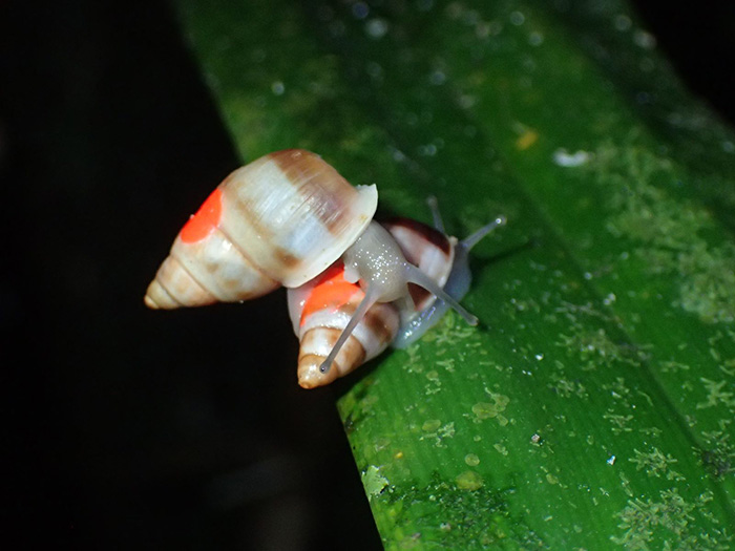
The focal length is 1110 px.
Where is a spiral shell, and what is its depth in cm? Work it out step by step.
Pixel: (263, 231)
Opposite edges: (145, 296), (374, 187)
Size in pixels = sqrt((374 - 145)**2 + (296 - 187)**2) = 254 px
Real size ~ 1.9 cm
Depth = focal length * real size / size in pixels = 1110 * 1.9 / 254 = 8.3 cm
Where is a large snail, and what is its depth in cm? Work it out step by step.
Pixel: (315, 262)
Opposite edges: (183, 231), (476, 319)
Size in pixels = sqrt((476 - 183)**2 + (319 - 231)**2) = 306 px
Real size ~ 2.4 cm
Depth = focal length * real size / size in pixels = 1110 * 2.4 / 306 = 8.7 cm
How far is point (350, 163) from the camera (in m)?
0.099
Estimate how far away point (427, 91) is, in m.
0.110
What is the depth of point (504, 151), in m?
0.105
